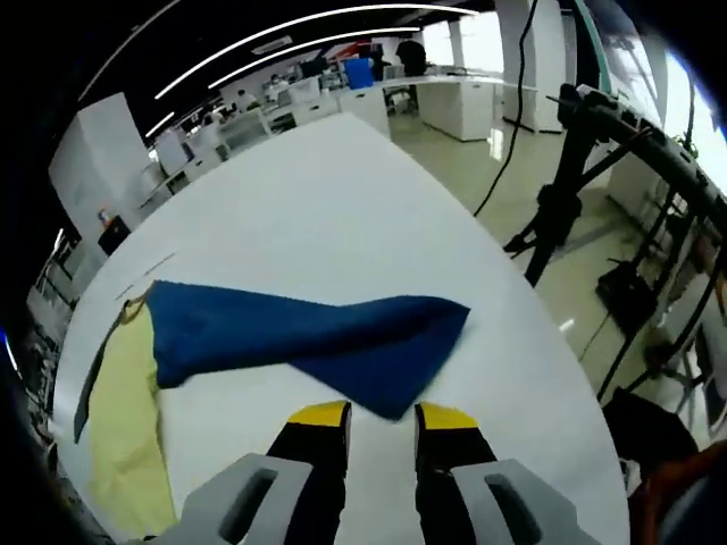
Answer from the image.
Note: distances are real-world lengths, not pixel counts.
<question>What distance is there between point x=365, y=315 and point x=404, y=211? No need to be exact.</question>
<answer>Looks like 14 cm.</answer>
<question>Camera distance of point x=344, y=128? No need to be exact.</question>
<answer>Its depth is about 52 cm.</answer>
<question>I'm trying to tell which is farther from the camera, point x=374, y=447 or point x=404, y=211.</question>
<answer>Point x=404, y=211 is the farther one.</answer>
